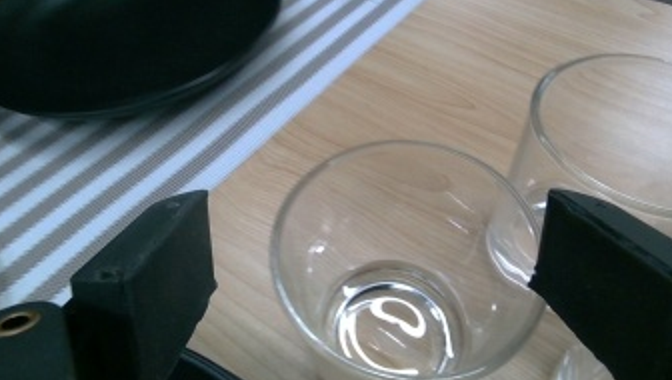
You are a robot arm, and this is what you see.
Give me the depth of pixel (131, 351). Roughly 6.6 cm from the viewpoint.
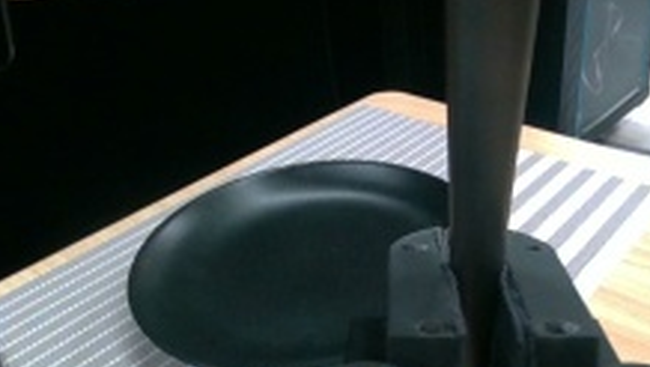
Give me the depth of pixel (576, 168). Roughly 48.3 cm from the viewpoint.
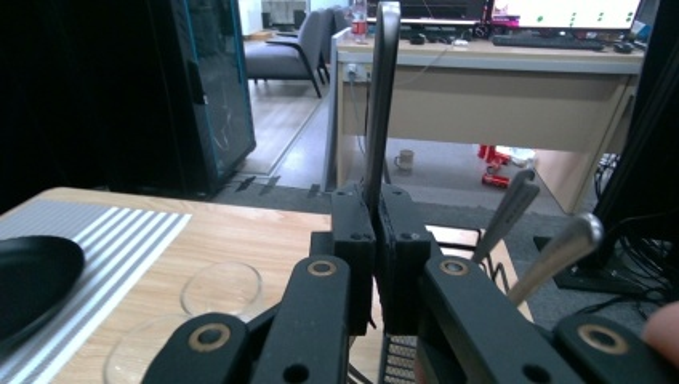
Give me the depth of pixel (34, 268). Roughly 45.1 cm from the viewpoint.
